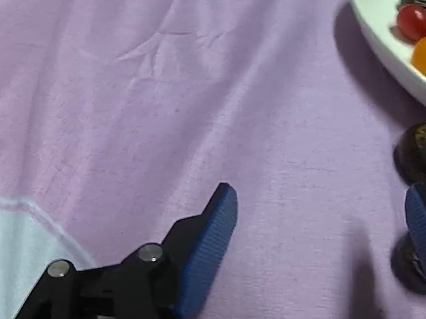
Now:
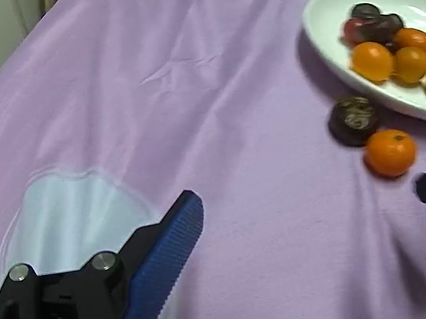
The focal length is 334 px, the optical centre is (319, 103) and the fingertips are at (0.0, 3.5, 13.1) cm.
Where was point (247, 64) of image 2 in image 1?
[269, 49]
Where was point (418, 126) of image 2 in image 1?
out of view
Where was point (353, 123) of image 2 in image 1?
out of view
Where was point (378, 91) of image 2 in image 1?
out of view
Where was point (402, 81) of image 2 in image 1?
out of view
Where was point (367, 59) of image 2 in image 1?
out of view
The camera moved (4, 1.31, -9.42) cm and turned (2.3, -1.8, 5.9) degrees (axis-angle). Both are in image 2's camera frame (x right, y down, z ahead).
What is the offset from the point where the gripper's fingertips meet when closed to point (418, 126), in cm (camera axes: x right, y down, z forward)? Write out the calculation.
In image 1: out of view, so can't triangulate
Estimated depth ≈ 29.7 cm
Right of the camera ≈ 9.1 cm
Down from the camera ≈ 2.2 cm
From the fingertips = (right, down, depth) − fingertips = (9.1, 2.2, 29.7) − (0.0, 3.5, 13.1) = (9.1, -1.3, 16.6) cm
Between the fingers? no
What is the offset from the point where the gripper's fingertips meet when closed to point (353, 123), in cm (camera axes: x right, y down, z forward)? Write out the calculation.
In image 1: out of view, so can't triangulate
Estimated depth ≈ 26.0 cm
Right of the camera = (x − centre x) × depth / focal length = (353 − 319) × 26.0 / 334 = 2.6 cm
Down from the camera = (y − centre y) × depth / focal length = (123 − 103) × 26.0 / 334 = 1.6 cm
From the fingertips = (right, down, depth) − fingertips = (2.6, 1.6, 26.0) − (0.0, 3.5, 13.1) = (2.6, -1.9, 12.9) cm
Between the fingers? no
